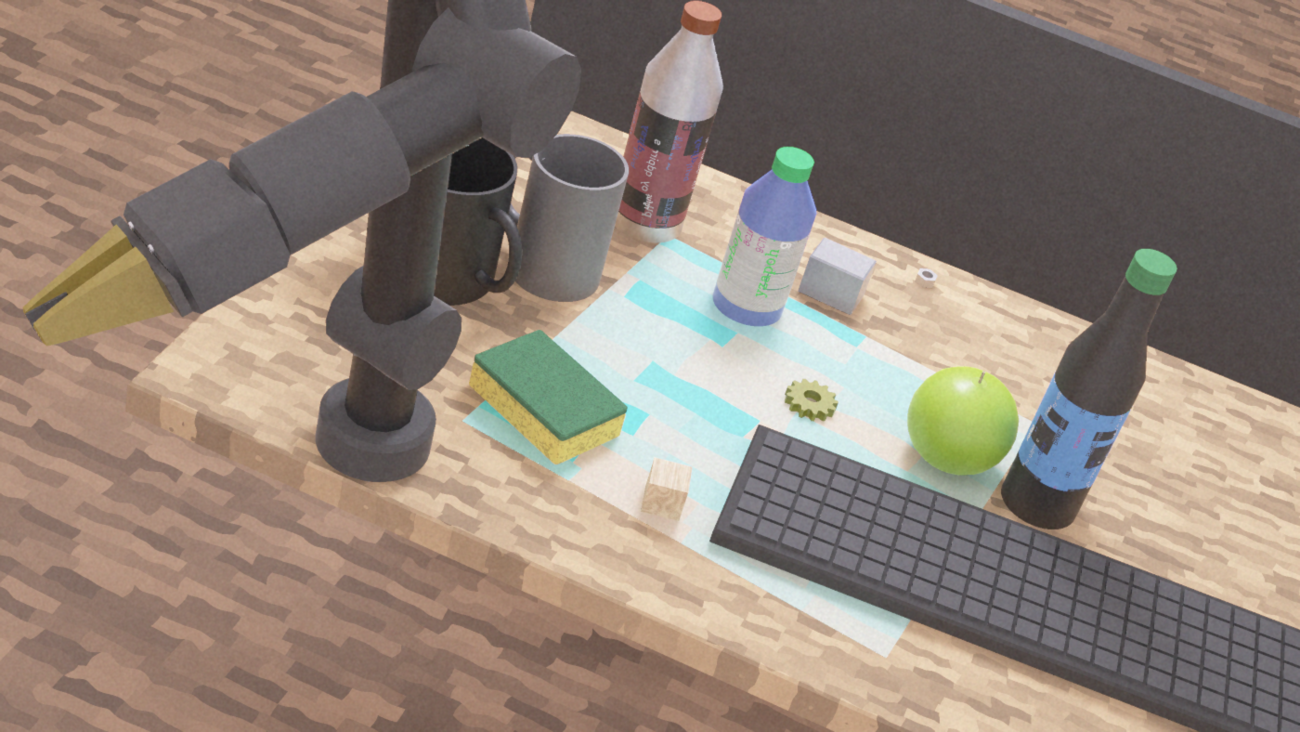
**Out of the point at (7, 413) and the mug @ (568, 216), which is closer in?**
I'd say the mug @ (568, 216).

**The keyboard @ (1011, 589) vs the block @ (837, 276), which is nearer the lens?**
The closer one is the keyboard.

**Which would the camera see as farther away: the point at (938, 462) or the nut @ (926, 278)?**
The nut @ (926, 278) is further.

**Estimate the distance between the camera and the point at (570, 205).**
Close to 1.44 m.

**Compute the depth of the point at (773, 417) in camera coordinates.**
1.44 m from the camera.

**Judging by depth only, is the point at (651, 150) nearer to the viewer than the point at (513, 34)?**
No.

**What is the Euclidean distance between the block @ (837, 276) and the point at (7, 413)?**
The distance is about 1.15 m.

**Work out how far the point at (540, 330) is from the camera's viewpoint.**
Roughly 1.41 m.

